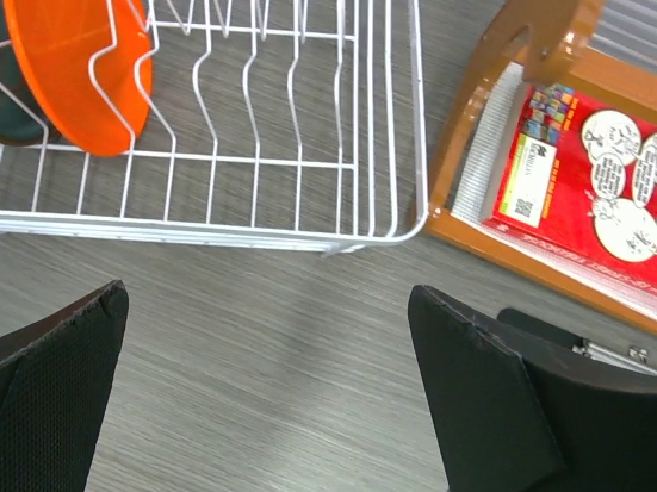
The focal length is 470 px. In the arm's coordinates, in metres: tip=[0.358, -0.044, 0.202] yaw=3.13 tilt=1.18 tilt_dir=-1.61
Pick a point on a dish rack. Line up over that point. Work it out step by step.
Dish rack: pixel (284, 138)
Spot straight below the gripper: (254, 345)
Gap right in the picture ≈ 0.020 m
Gap up in the picture ≈ 0.157 m
Picture right, in the arm's axes = (cos(yaw), sin(yaw)) = (cos(3.13), sin(3.13)) = (-1.000, 0.012)
Picture up, in the arm's axes = (-sin(yaw), cos(yaw)) = (-0.012, -1.000)
Move = gap right × picture right + gap up × picture up = 0.020 × (-1.000, 0.012) + 0.157 × (-0.012, -1.000) = (-0.022, -0.157) m
Goal = tip + move = (0.358, -0.044) + (-0.022, -0.157) = (0.336, -0.201) m
Length of the move = √((-0.022)² + (-0.157)²) = 0.159 m
Lined up before moving (within 0.02 m)? 0.159 ≥ 0.02, so no
